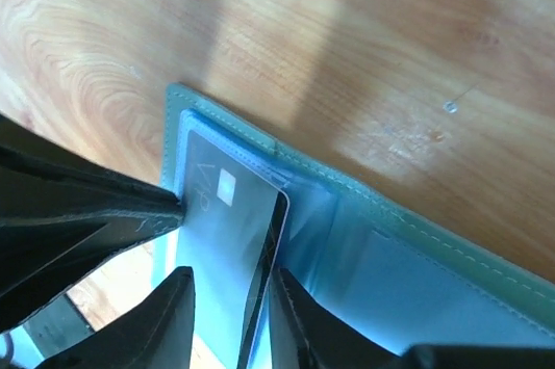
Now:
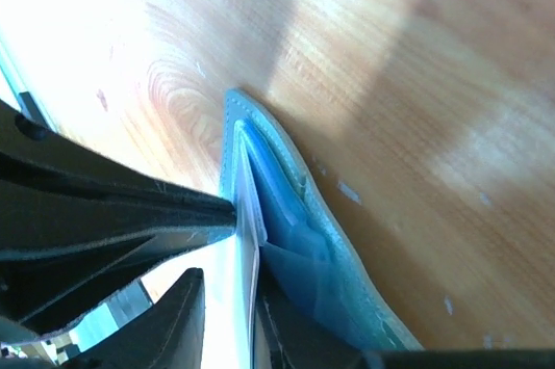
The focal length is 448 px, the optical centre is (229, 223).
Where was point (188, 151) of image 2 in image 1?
[125, 152]
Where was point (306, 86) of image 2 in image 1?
[236, 70]
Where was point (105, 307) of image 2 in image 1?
[33, 345]
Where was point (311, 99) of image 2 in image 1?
[241, 79]
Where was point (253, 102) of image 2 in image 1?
[195, 93]
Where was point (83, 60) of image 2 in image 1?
[5, 85]
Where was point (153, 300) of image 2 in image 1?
[90, 321]
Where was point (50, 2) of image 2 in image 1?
out of view
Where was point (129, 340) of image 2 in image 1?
on the gripper
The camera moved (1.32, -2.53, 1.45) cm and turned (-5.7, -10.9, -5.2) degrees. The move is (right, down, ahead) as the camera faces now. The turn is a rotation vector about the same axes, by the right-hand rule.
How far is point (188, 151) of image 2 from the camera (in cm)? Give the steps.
Same point in image 1: (125, 152)
Lens distortion: small
Without the rotation = (125, 152) rotated by (5.7, 10.9, 5.2) degrees = (220, 102)
Shift in y = 102 − 151 = -49 px
Pixels from centre = 102 − 223 = -121 px
Depth = (focal length × move down − pixels from centre × move ahead) ÷ shift = (448 × (-2.53) − (-121) × 1.45) ÷ (-49) = (-1133.44 − (-175.45)) ÷ (-49) = -957.99 ÷ (-49) = 19.6 cm
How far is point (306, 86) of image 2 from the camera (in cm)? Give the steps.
Same point in image 1: (236, 70)
Lens distortion: small
Without the rotation = (236, 70) rotated by (5.7, 10.9, 5.2) degrees = (342, 19)
Shift in y = 19 − 86 = -67 px
Pixels from centre = 19 − 223 = -204 px
Depth = (focal length × move down − pixels from centre × move ahead) ÷ shift = (448 × (-2.53) − (-204) × 1.45) ÷ (-67) = (-1133.44 − (-295.8)) ÷ (-67) = -837.64 ÷ (-67) = 12.5 cm
